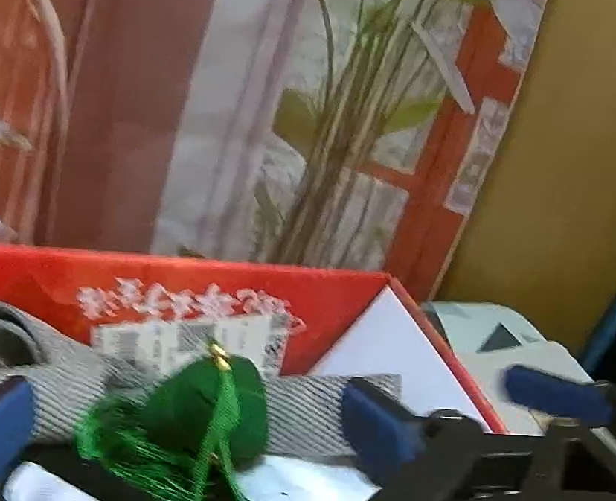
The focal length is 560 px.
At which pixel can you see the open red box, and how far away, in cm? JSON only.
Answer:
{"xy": [164, 278], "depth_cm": 31.0}

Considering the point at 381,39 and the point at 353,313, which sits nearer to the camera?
the point at 353,313

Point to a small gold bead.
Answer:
(218, 358)

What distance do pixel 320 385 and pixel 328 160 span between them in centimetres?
33.4

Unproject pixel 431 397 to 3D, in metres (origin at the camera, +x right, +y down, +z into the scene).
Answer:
(0.077, 0.087, 0.330)

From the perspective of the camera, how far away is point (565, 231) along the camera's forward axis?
28.03 inches

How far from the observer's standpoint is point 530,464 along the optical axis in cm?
8.6

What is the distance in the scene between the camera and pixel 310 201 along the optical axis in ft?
2.047

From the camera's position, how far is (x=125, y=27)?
44.2 cm

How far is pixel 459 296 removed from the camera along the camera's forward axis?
0.764m

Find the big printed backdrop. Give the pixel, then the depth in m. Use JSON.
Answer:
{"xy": [45, 11], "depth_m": 0.403}

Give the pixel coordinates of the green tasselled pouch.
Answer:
(207, 412)

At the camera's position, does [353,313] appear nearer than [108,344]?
No

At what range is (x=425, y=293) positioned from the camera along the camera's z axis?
29.51 inches

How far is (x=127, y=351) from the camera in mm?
326

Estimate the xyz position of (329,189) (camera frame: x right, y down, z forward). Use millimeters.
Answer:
(24, -67, 625)

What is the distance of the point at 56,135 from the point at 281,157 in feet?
0.749

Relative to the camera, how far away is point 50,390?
9.02 inches

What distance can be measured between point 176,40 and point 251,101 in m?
0.097

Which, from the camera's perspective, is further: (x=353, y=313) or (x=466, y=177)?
(x=466, y=177)

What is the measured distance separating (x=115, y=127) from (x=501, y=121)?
0.461 m
